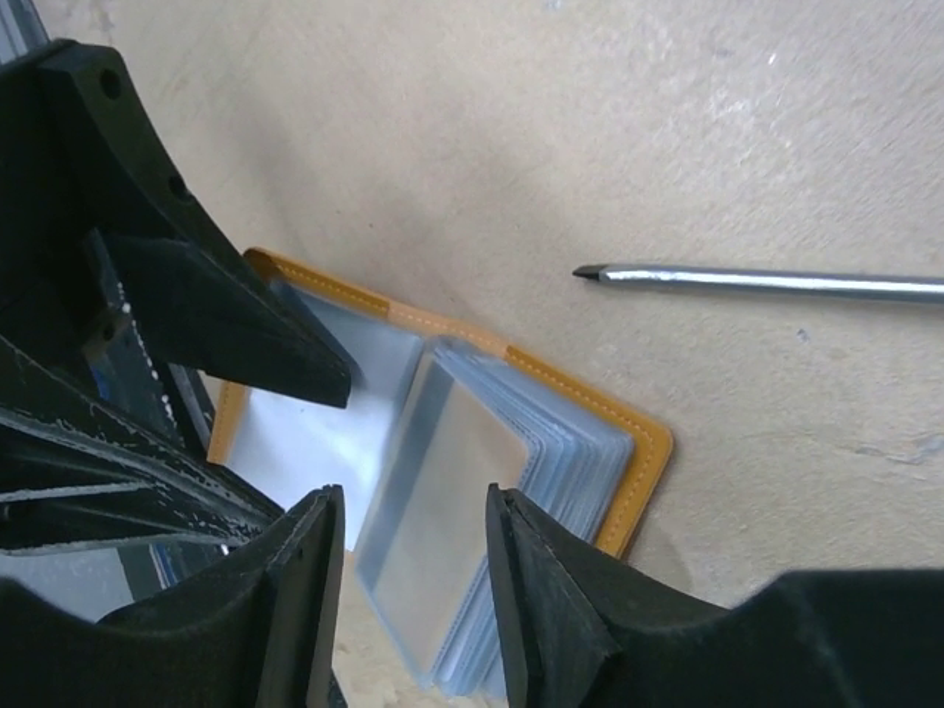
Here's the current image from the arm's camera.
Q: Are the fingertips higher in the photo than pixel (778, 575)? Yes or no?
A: yes
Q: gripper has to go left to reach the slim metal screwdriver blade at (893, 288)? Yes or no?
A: no
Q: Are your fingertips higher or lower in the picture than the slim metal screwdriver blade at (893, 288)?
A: lower
